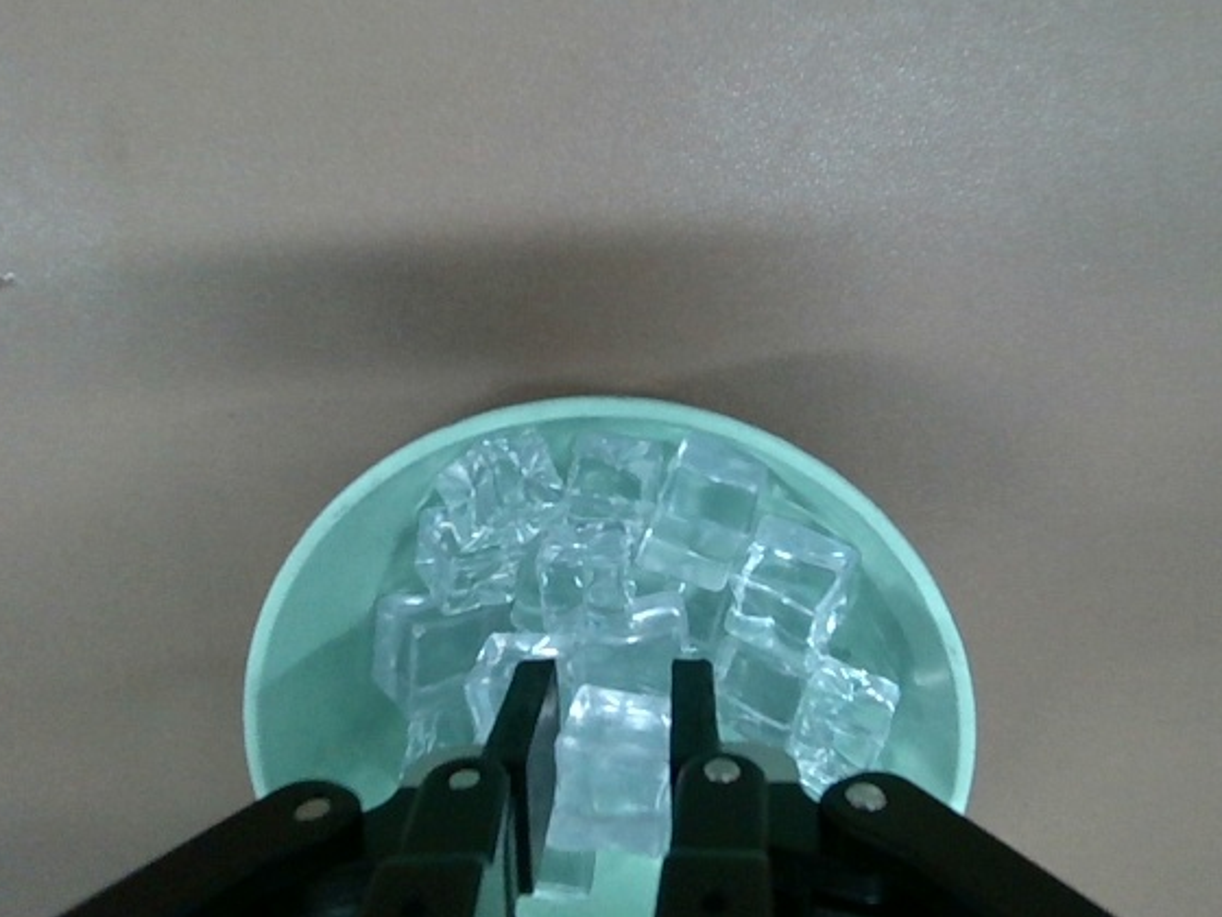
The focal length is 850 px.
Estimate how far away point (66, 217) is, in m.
0.189
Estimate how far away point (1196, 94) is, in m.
0.178
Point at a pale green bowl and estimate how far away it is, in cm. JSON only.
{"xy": [321, 723], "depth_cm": 17.2}
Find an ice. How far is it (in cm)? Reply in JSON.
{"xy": [612, 745], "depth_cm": 17.7}
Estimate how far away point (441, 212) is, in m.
0.187
